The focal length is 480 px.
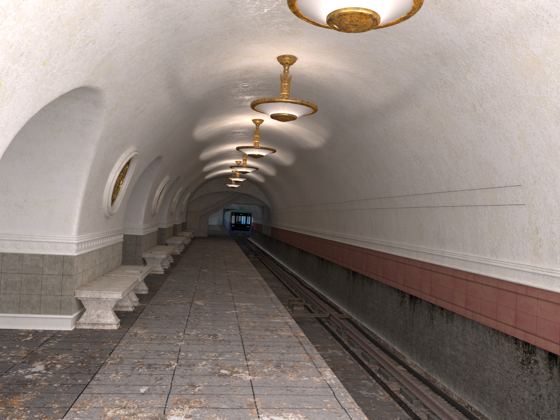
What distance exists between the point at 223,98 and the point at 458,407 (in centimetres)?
659

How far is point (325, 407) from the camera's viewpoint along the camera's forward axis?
4.22 metres

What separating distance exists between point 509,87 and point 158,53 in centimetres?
386

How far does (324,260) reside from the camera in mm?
16962

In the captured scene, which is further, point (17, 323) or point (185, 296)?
point (185, 296)

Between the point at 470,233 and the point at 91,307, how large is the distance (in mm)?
5492

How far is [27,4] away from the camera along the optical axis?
3.03 meters

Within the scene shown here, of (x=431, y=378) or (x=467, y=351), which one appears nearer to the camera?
(x=467, y=351)

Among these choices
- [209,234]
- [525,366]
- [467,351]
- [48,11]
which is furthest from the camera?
[209,234]

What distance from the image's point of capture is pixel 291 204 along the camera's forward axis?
903 inches

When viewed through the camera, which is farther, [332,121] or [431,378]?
[332,121]

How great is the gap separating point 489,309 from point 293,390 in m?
3.46

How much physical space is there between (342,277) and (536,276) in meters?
8.96

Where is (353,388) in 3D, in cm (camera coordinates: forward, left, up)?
(804, -121, -296)

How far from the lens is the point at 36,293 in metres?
6.29

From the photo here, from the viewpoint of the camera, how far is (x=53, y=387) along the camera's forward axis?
432cm

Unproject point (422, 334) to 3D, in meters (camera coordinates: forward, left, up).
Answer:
(8.91, -2.62, -2.29)

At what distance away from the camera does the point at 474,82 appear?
5569mm

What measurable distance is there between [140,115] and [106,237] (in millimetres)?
2324

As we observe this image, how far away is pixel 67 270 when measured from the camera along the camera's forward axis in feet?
20.8

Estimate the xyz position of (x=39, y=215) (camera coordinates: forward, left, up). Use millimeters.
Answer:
(6300, 3129, -75)

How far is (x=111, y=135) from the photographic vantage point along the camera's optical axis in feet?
21.1

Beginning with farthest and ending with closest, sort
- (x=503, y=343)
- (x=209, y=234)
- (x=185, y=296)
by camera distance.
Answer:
(x=209, y=234) → (x=185, y=296) → (x=503, y=343)
